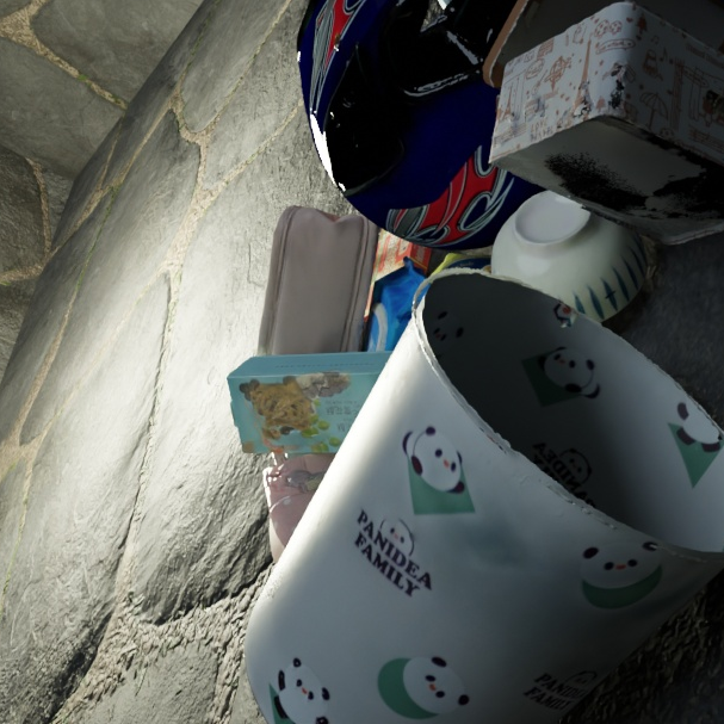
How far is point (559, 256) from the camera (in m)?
0.775
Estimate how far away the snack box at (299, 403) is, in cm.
93.7
